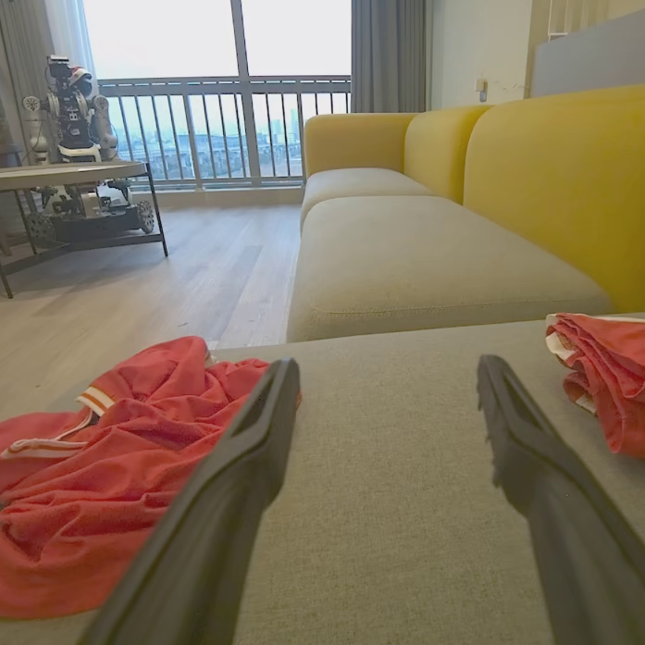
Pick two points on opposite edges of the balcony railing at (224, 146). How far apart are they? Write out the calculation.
Physical span: about 86.0 cm
Edges: (224, 77), (225, 186)
Apparent span = sqrt((225 - 224)^2 + (186 - 77)^2) = 109 px
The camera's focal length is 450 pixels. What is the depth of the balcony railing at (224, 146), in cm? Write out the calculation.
Distance from the camera = focal length * physical span / apparent span = 450 * 86.0 / 109 = 355.0 cm
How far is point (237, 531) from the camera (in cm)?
6.9
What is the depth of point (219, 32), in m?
3.507
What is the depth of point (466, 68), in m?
2.515
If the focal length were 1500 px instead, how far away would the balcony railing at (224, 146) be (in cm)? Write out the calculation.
Distance from the camera = focal length * physical span / apparent span = 1500 * 86.0 / 109 = 1183.5 cm
